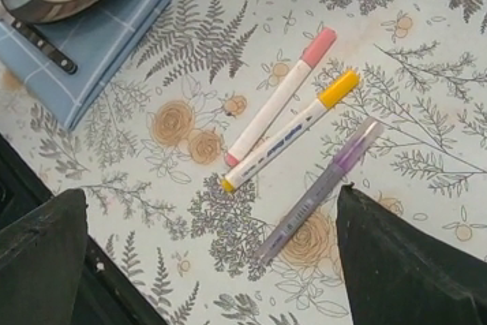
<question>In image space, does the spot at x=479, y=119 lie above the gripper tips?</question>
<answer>yes</answer>
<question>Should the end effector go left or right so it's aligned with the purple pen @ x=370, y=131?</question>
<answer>right</answer>
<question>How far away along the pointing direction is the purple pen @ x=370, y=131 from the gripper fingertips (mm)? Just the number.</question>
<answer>145</answer>
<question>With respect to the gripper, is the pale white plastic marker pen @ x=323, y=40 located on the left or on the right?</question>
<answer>right</answer>
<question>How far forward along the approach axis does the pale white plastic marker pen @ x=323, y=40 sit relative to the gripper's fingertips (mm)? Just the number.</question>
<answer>221</answer>
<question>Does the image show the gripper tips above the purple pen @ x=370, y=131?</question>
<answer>no</answer>
